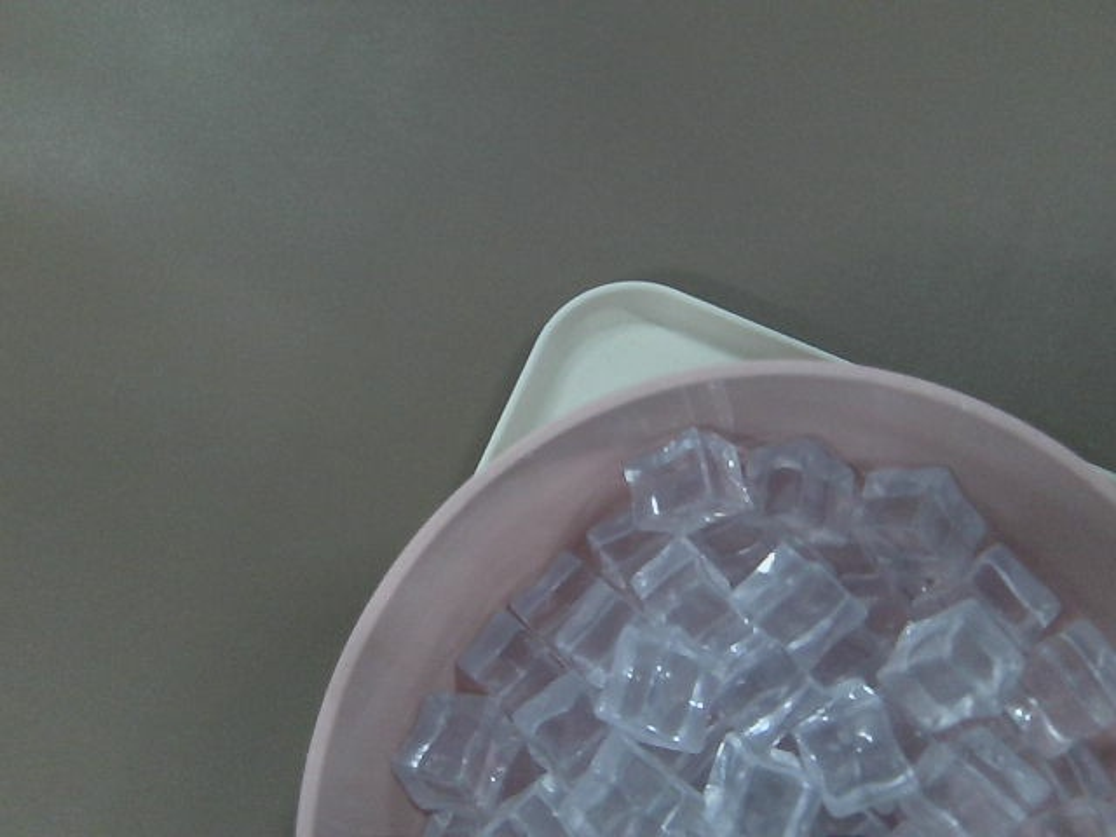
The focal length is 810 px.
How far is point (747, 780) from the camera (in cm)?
19.2
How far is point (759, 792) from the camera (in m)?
0.192
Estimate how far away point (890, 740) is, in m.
0.196
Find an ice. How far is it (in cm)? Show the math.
Position in the image: (951, 670)
Edge pixels: (907, 715), (997, 625)
Apparent span = √((997 - 907)² + (715 - 625)²) = 127 px
Physical span ≈ 3.1 cm
Distance = focal length × physical span / apparent span = 810 × 3.1 / 127 = 19.8 cm
